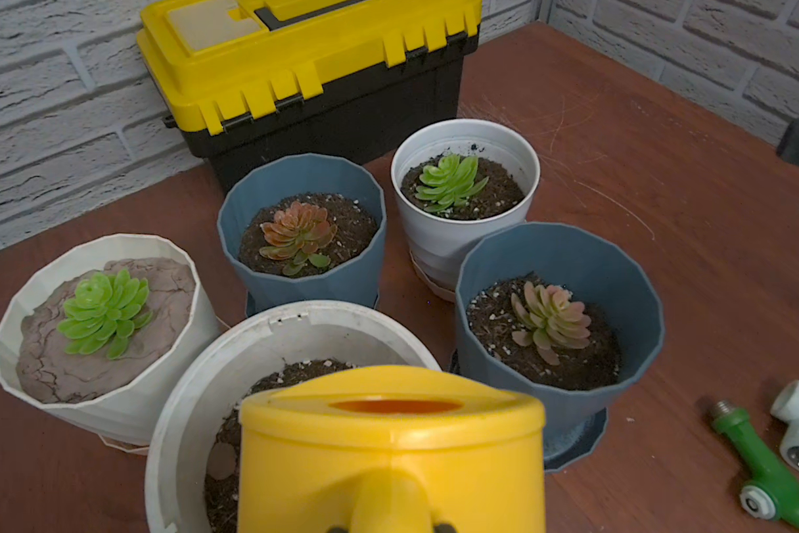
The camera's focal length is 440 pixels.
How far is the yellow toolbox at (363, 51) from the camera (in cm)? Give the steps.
Physical size ~ 33.9 cm
Edges: (169, 108), (480, 18)
Size in the image = sqrt((480 - 169)**2 + (108 - 18)**2) = 324 px
Depth = focal length * physical size / size in the image = 440 * 33.9 / 324 = 46.0 cm
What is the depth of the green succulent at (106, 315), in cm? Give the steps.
Physical size ~ 4.9 cm
Edges: (75, 291), (131, 335)
Size in the image = sqrt((131 - 75)**2 + (335 - 291)**2) = 71 px
Depth = focal length * physical size / size in the image = 440 * 4.9 / 71 = 30.4 cm
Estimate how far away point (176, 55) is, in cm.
42.7
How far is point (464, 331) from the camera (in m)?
0.29
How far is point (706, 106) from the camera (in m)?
0.69
